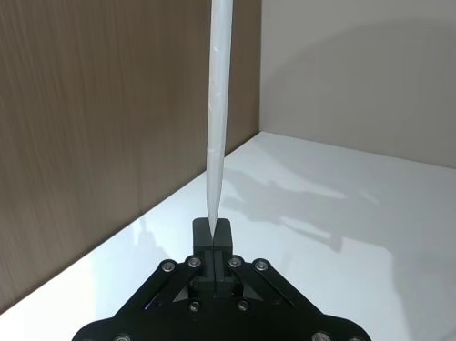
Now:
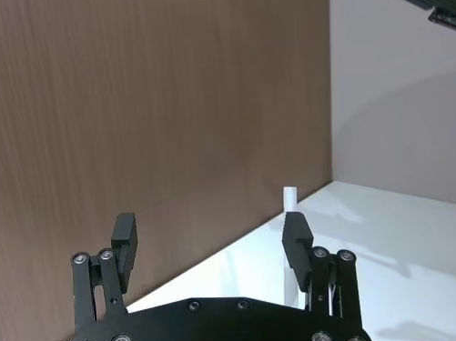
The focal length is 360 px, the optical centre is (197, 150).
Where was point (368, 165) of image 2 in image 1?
[294, 116]
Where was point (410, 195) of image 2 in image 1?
[332, 145]
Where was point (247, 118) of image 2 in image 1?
[174, 67]
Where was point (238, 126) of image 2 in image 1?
[165, 76]
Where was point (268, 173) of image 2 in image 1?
[196, 126]
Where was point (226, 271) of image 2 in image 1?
[154, 234]
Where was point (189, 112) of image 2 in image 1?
[108, 60]
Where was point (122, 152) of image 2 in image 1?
[24, 110]
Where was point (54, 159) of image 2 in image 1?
out of view
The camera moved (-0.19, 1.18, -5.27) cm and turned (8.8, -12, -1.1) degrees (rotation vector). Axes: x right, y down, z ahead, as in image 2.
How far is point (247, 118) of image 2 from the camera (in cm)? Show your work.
Same point in image 1: (174, 67)
Lens distortion: small
Without the rotation = (174, 67) rotated by (-8.8, 12, 1.1) degrees = (251, 124)
Parallax in y = 124 - 118 = 6 px, too small to triangulate
Depth ~ 57.4 cm
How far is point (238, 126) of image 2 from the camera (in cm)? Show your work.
Same point in image 1: (165, 76)
Lens distortion: small
Without the rotation = (165, 76) rotated by (-8.8, 12, 1.1) degrees = (242, 132)
Parallax in y = 132 - 126 = 6 px, too small to triangulate
Depth ~ 56.5 cm
